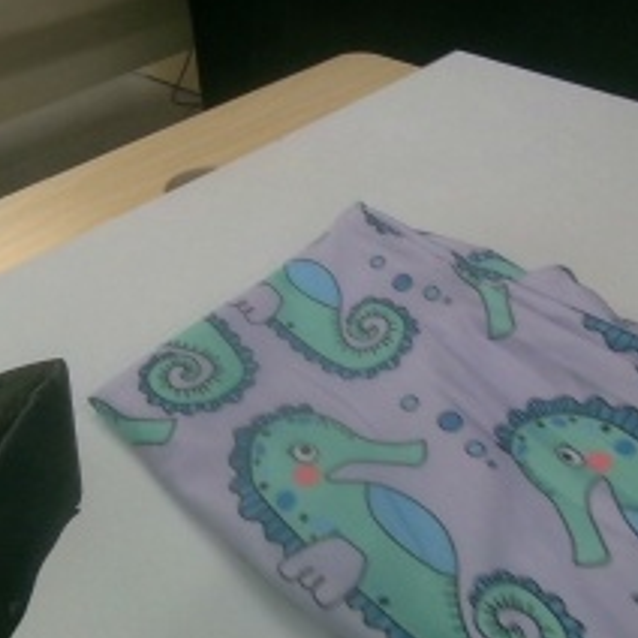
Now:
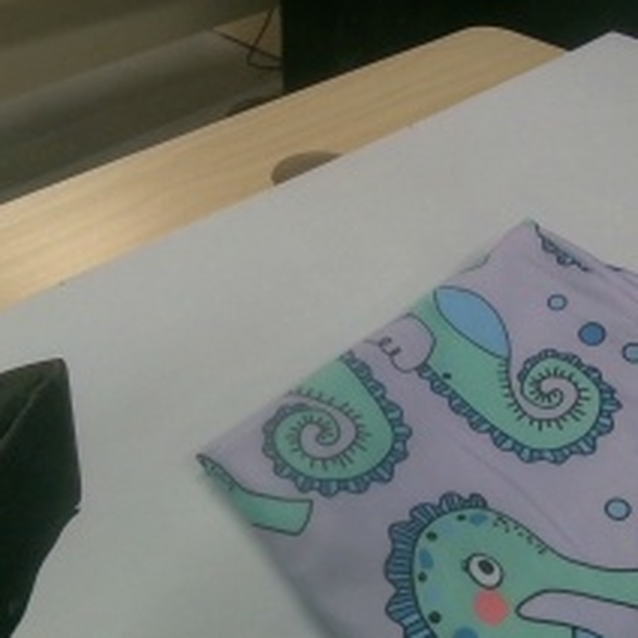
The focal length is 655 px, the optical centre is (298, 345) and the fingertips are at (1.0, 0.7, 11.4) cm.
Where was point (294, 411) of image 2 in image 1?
[164, 357]
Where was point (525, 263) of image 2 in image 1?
[354, 235]
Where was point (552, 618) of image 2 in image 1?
[352, 478]
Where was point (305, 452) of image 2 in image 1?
[172, 386]
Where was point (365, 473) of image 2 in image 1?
[219, 397]
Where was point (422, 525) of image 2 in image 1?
[260, 427]
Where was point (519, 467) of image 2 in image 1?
[339, 383]
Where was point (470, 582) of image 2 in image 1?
[293, 461]
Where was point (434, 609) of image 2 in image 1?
[264, 481]
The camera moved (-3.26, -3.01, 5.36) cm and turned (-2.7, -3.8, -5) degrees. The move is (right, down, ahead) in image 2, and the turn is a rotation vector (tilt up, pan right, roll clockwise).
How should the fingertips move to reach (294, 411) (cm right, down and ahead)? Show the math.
Same point in image 1: (164, 357)
Lens distortion: small
Without the rotation = (164, 357) rotated by (2.7, 3.8, 5) degrees = (209, 316)
Shift in y = 316 − 411 = -95 px
Pixels from centre = 316 − 345 = -29 px
Depth = (focal length × move down − pixels from centre × move ahead) ÷ shift = (655 × (-3.01) − (-29) × 5.36) ÷ (-95) = (-1971.55 − (-155.44)) ÷ (-95) = -1816.11 ÷ (-95) = 19.1 cm
Right of the camera = (x − centre x) × depth ÷ focal length = (294 − 298) × 19.1 ÷ 655 = -0.1 cm
Down from the camera = (y − centre y) × depth ÷ focal length = (411 − 345) × 19.1 ÷ 655 = 1.9 cm
From the fingertips = (right, down, depth) − fingertips = (-0.1, 1.9, 19.1) − (1.0, 0.7, 11.4) = (-1.1, 1.2, 7.7) cm
Between the fingers? no
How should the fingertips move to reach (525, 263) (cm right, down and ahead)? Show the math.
Same point in image 1: (354, 235)
Lens distortion: small
Without the rotation = (354, 235) rotated by (2.7, 3.8, 5) degrees = (410, 209)
Shift in x = 410 − 525 = -115 px
Pixels from centre = 410 − 298 = 112 px
Depth = (focal length × move right − pixels from centre × move ahead) ÷ shift = (655 × (-3.26) − 112 × 5.36) ÷ (-115) = (-2135.3 − 600.32) ÷ (-115) = -2735.62 ÷ (-115) = 23.8 cm
Right of the camera = (x − centre x) × depth ÷ focal length = (525 − 298) × 23.8 ÷ 655 = 8.2 cm
Down from the camera = (y − centre y) × depth ÷ focal length = (263 − 345) × 23.8 ÷ 655 = -3.0 cm
From the fingertips = (right, down, depth) − fingertips = (8.2, -3.0, 23.8) − (1.0, 0.7, 11.4) = (7.2, -3.7, 12.4) cm
Between the fingers? no
